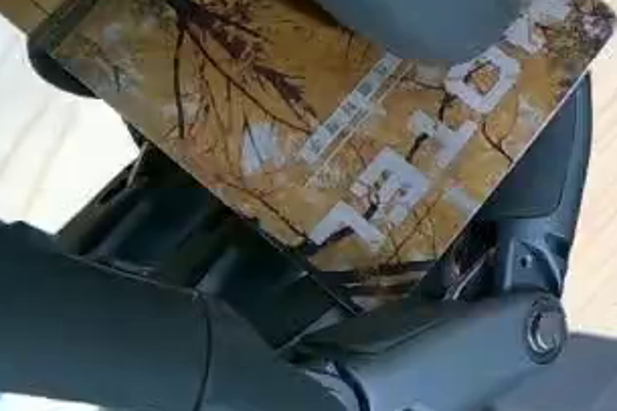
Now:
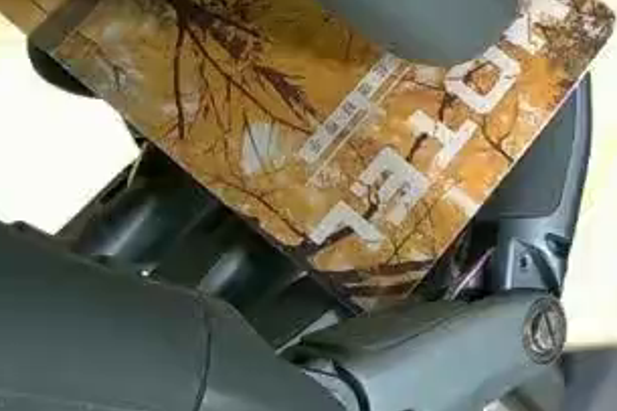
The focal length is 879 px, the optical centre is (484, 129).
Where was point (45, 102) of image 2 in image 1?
out of view
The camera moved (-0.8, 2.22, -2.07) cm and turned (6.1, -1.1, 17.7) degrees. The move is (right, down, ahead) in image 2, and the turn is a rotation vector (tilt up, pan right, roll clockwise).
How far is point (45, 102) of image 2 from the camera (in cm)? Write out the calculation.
In image 1: out of view, so can't triangulate
Estimated depth ≈ 19.5 cm
